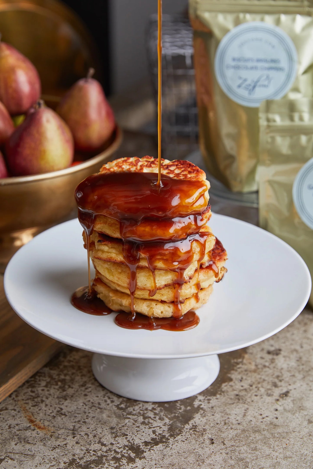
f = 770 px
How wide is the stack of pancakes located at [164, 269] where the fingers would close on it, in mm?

104 millimeters

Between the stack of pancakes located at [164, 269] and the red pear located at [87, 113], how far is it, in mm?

300 millimeters

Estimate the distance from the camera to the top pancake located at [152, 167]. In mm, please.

623 millimeters

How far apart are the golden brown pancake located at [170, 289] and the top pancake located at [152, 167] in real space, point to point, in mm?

101 millimeters

